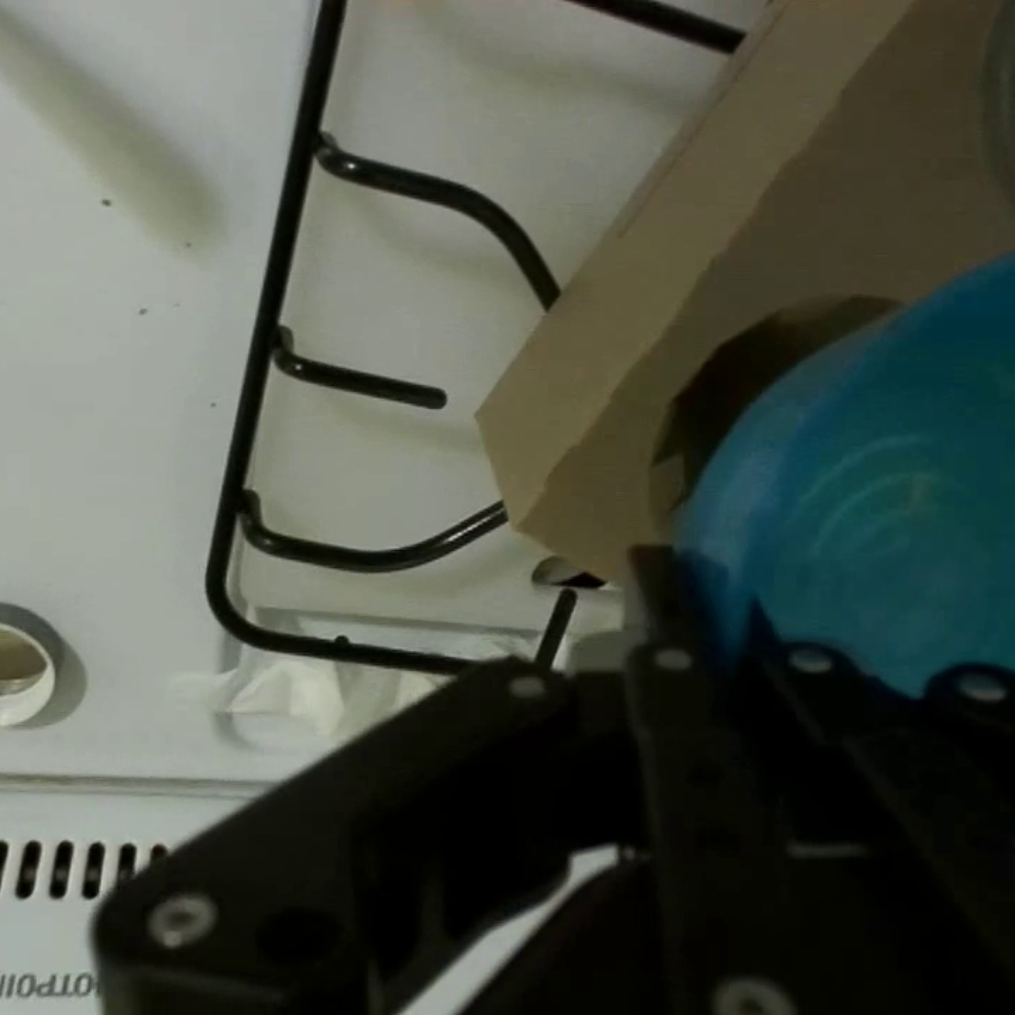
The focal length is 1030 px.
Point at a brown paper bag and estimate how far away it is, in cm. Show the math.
Position in the image: (822, 199)
Opposite edges: (490, 462), (983, 53)
Size in pixels = sqrt((983 - 490)**2 + (462 - 53)**2) = 641 px
Physical size ~ 14.8 cm
Depth = focal length * physical size / size in pixels = 1030 * 14.8 / 641 = 23.8 cm
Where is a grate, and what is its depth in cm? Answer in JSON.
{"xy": [2, 869], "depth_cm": 36.3}
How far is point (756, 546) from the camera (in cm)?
14.6
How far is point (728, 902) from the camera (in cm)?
7.8
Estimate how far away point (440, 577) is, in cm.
38.8
